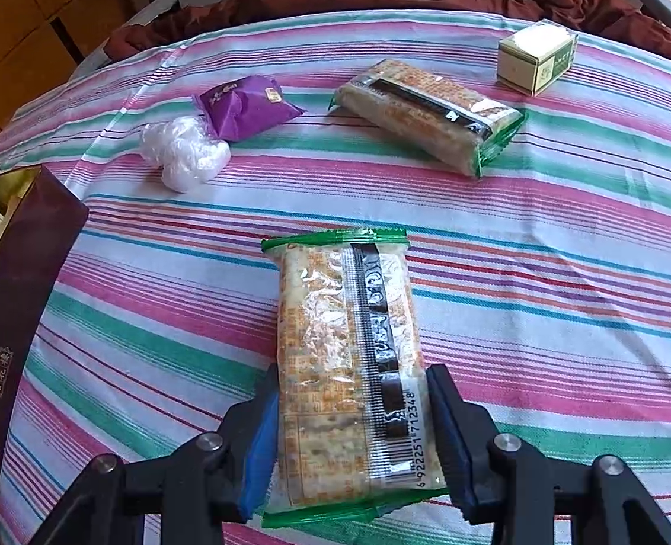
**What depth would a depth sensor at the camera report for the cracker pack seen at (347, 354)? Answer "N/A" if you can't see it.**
110 millimetres

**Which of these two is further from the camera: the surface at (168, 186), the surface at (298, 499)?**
the surface at (168, 186)

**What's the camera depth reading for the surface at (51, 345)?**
173 millimetres

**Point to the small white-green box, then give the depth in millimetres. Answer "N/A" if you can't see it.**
(537, 55), 166 millimetres

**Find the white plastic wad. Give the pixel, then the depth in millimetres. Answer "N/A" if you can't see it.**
(184, 153), 183 millimetres

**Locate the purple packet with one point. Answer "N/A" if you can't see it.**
(246, 105)

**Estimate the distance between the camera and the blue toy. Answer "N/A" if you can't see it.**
N/A

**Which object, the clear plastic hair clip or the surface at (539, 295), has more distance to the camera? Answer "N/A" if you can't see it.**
N/A

